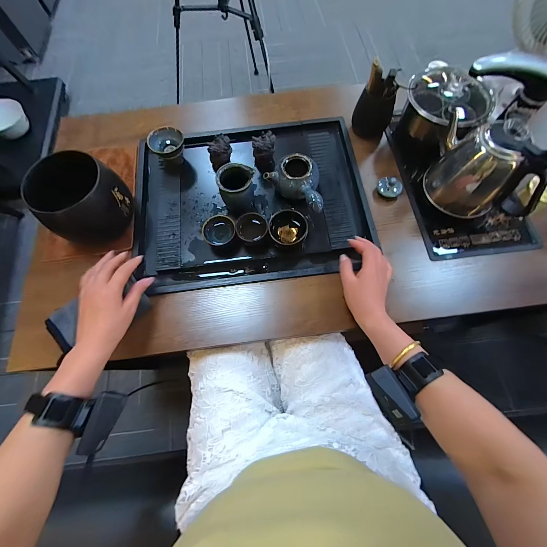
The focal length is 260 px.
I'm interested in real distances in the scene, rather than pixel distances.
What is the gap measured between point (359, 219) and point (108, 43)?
7.045ft

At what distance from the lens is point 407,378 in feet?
1.16

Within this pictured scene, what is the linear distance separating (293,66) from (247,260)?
1.77 metres

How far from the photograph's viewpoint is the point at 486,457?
280 mm

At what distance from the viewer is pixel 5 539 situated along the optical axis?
0.792 ft

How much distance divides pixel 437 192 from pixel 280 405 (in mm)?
545

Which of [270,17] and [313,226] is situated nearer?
[313,226]

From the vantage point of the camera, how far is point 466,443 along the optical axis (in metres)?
0.30

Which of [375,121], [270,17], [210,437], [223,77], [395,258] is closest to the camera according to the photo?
[210,437]

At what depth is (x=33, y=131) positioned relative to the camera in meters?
1.27

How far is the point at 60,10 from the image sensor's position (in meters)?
1.75

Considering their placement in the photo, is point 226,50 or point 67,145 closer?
point 67,145

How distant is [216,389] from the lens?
0.47 metres

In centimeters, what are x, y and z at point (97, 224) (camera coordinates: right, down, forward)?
(-33.5, -9.3, 49.5)

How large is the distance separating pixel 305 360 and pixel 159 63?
6.824ft

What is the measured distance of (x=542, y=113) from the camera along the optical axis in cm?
65.1

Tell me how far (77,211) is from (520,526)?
2.300ft

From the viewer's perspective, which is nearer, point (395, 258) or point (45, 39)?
point (395, 258)

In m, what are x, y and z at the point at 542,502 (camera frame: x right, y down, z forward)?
(0.240, 0.204, 0.232)

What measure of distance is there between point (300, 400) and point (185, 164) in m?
0.56

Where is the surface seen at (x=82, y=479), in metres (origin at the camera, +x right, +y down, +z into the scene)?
(-0.310, 0.334, 0.422)

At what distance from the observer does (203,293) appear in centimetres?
48.4

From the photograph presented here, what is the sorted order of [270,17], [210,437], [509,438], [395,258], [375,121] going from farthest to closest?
[270,17]
[375,121]
[395,258]
[210,437]
[509,438]
